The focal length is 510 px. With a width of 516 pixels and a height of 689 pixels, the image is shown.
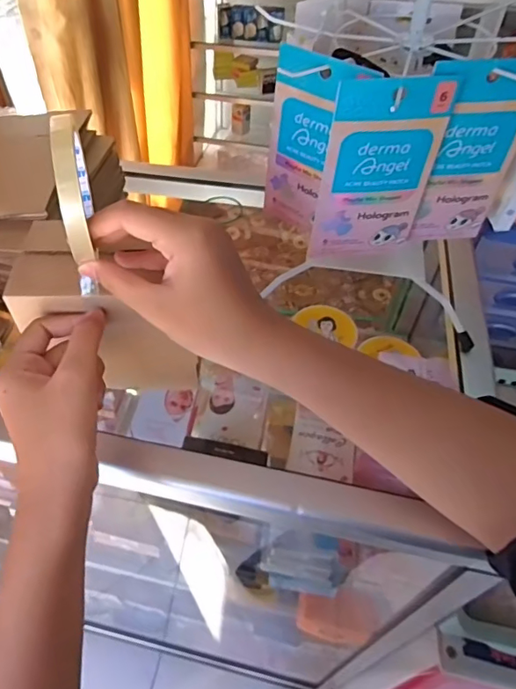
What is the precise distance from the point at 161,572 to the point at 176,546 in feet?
0.219

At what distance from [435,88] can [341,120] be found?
0.193ft

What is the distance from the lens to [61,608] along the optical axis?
0.293 meters

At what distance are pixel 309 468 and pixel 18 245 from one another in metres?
0.386

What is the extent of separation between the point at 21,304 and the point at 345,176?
24.3 centimetres

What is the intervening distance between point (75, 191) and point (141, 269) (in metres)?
0.081

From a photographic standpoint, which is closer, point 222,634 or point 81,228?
point 81,228

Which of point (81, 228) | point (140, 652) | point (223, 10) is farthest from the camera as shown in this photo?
point (223, 10)

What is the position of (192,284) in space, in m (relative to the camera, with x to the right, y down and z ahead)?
(-0.040, -0.037, 0.297)

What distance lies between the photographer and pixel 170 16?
4.621ft

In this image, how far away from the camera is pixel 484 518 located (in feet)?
1.108

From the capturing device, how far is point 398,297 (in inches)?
28.27

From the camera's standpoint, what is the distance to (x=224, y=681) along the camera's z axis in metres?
1.225

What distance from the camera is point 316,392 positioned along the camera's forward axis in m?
0.328

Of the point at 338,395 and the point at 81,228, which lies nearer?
the point at 81,228

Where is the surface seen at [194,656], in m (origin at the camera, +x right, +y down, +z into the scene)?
(-0.149, 0.672, 1.202)

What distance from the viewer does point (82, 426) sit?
0.978 feet

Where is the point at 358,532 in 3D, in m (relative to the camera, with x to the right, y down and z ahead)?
(0.068, 0.130, 0.391)

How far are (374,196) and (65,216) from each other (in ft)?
0.722

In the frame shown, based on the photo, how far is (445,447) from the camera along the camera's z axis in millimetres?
329

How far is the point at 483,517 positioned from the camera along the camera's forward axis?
338mm

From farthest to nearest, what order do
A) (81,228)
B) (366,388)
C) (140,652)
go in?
(140,652) → (366,388) → (81,228)

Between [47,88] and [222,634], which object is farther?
[222,634]
